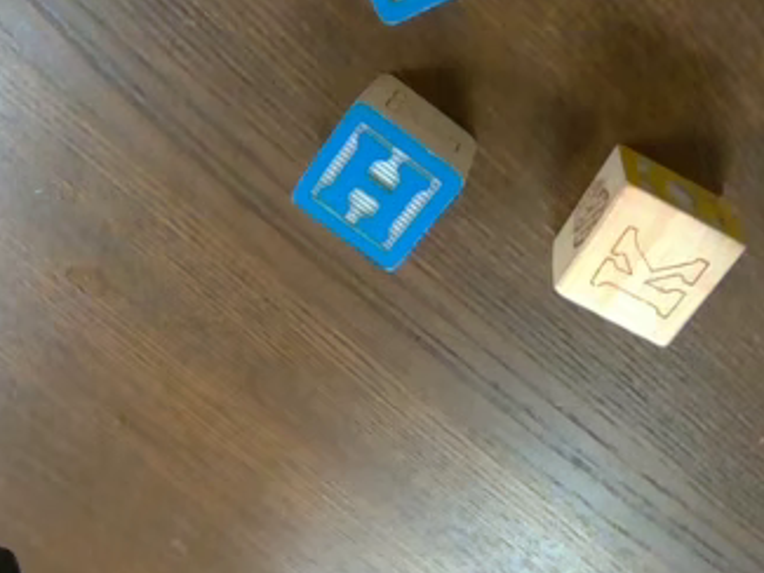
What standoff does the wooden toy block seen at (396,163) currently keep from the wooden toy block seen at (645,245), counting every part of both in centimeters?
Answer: around 2.6 centimeters
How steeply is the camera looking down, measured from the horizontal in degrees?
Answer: around 61°
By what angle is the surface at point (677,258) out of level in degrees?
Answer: around 2°
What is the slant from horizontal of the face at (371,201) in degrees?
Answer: around 5°
